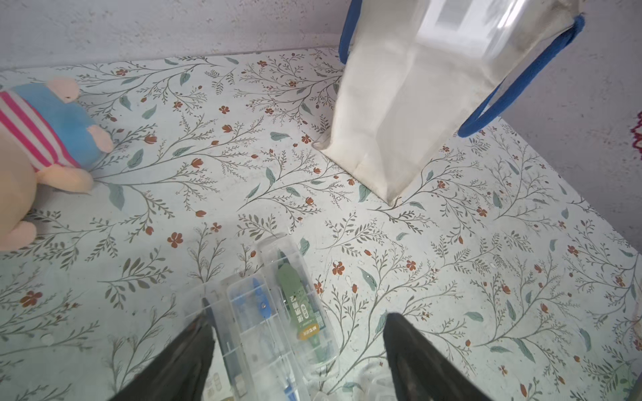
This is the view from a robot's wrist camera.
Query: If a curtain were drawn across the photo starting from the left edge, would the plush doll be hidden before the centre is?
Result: yes
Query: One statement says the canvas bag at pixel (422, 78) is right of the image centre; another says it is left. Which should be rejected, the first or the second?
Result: the second
